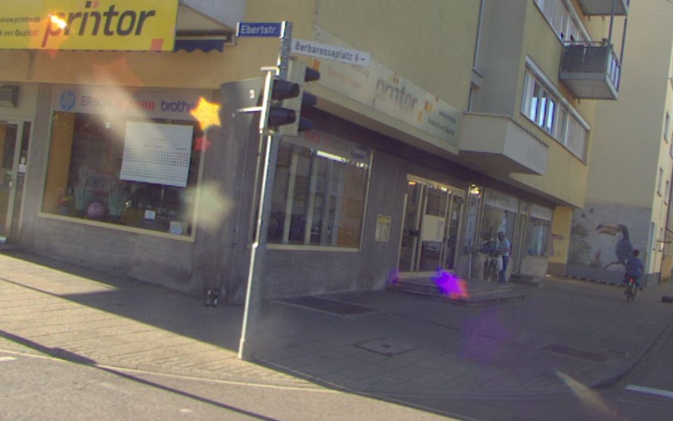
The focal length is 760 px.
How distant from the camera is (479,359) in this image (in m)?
10.3

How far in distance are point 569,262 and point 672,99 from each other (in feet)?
33.4

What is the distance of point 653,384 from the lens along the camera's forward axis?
10.9 metres

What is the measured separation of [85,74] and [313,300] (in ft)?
17.5

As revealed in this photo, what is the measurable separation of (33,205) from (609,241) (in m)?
31.9

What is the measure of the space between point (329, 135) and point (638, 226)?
94.0ft

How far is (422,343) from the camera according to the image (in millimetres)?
10757

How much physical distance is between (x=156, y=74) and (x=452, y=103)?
6.94 meters

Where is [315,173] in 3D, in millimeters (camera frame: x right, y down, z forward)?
(-403, -666, 14203)

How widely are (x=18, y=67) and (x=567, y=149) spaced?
2189 centimetres

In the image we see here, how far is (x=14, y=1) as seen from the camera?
10998 mm

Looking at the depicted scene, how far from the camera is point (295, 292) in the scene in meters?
13.2

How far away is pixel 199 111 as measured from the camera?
11503 mm

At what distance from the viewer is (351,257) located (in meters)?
15.1

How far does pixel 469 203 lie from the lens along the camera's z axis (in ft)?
71.9

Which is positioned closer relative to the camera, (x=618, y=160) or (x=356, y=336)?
(x=356, y=336)

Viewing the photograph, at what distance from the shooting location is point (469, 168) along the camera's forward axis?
21.0 m

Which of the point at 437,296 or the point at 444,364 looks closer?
the point at 444,364

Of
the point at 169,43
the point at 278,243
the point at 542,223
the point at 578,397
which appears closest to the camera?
the point at 578,397

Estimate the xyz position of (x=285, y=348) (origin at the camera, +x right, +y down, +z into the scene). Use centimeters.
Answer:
(-62, 157, 897)

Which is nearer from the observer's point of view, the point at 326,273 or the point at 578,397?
the point at 578,397

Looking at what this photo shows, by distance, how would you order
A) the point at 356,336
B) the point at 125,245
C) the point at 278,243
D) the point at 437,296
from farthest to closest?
the point at 437,296
the point at 278,243
the point at 125,245
the point at 356,336

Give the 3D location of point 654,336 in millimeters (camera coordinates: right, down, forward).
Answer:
(7026, 2675, 17203)
